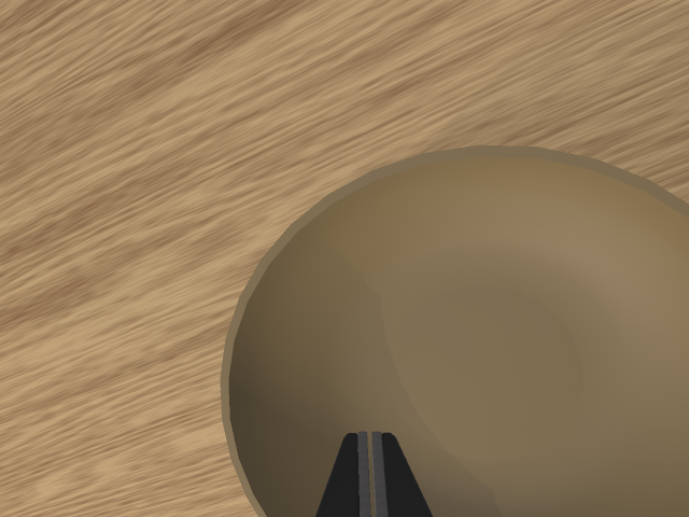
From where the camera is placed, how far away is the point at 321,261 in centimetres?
20.0

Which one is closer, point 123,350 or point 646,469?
point 646,469

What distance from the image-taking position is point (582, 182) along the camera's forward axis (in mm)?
167

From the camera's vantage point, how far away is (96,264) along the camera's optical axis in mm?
244

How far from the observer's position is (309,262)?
198 millimetres

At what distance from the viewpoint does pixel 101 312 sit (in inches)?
9.83

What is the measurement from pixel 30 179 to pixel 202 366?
4.09 inches

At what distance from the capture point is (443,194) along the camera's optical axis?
18.7 cm

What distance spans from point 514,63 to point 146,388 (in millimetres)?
195

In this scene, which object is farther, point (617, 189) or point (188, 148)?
point (188, 148)

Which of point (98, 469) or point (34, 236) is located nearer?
point (34, 236)

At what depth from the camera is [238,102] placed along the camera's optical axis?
0.703 ft

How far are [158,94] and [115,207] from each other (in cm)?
4.9

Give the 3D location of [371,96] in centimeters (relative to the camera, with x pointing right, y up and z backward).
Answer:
(0.9, 5.6, -20.4)

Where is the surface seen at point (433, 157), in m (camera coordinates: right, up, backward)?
(0.025, 0.028, -0.163)

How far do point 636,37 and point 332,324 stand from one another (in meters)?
0.138

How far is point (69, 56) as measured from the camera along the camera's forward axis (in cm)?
22.4

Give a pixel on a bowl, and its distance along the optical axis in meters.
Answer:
(473, 339), 0.214 meters
